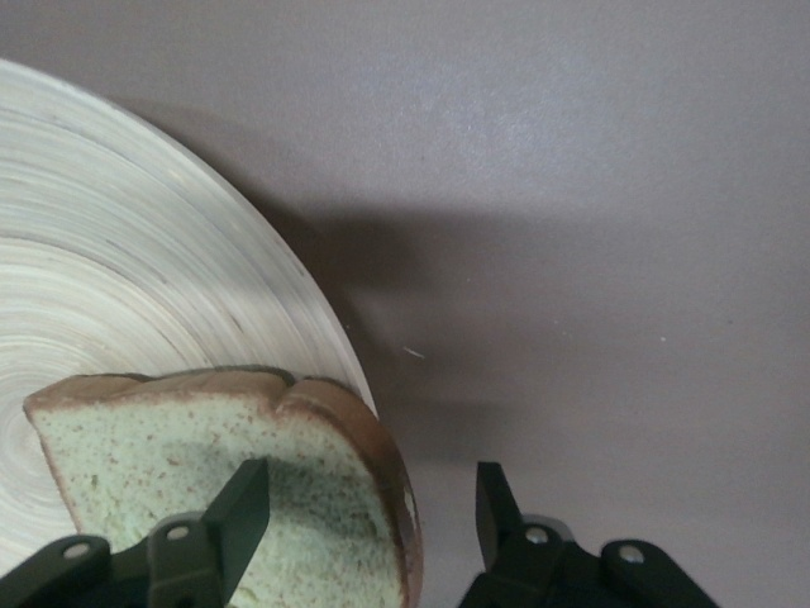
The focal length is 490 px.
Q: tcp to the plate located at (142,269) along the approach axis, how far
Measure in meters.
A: 0.025 m.
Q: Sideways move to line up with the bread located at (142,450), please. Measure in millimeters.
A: 81 mm to the left.
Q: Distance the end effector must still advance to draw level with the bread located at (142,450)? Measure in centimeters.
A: 0.7 cm.
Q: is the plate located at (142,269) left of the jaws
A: Yes.
